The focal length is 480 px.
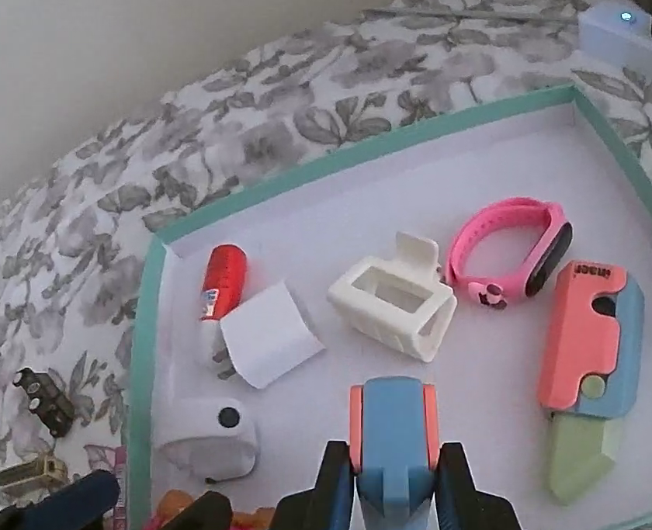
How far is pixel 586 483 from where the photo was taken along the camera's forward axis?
0.493 feet

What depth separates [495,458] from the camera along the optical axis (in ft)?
0.587

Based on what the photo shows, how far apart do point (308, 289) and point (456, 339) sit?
0.091 m

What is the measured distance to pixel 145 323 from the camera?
28.0 cm

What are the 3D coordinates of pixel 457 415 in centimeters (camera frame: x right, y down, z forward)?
(5.7, 6.6, 19.6)

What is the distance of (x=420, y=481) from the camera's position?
10.2cm

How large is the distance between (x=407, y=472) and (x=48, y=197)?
589mm

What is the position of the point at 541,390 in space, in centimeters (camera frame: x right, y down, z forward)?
(8.5, 4.9, 17.2)

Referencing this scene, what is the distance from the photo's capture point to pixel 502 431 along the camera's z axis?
0.604 feet

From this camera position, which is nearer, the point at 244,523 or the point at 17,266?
the point at 244,523

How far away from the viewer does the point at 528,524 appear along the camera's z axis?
6.23 inches

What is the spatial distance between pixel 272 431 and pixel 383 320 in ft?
0.273

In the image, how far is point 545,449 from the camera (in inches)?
6.77

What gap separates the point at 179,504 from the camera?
7.34 inches

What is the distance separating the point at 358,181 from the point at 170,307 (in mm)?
147

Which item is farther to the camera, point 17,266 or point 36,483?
point 17,266

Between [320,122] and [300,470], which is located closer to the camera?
[300,470]

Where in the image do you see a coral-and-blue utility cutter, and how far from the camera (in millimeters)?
[393,458], 105 millimeters
